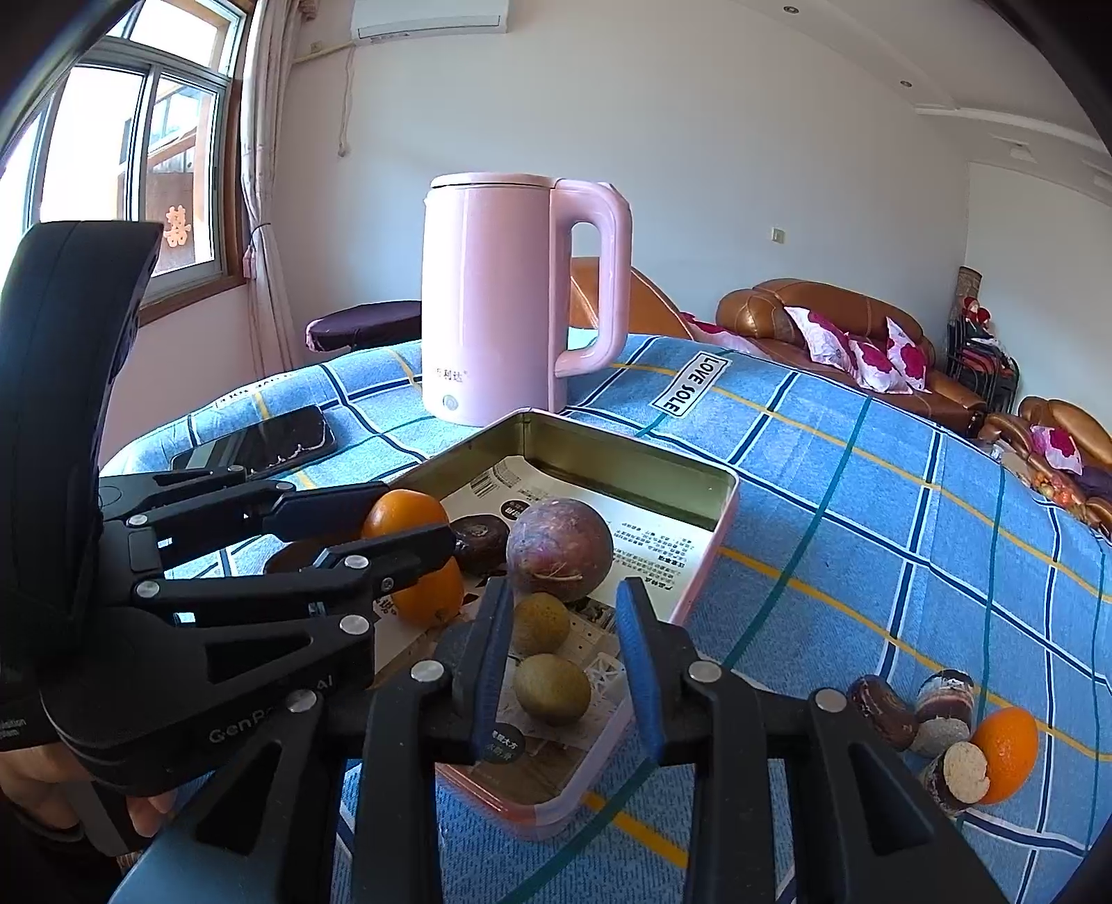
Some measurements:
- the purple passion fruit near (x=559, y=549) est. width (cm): 5
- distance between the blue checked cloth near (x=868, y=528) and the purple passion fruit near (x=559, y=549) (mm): 221
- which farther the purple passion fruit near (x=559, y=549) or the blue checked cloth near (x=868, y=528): blue checked cloth
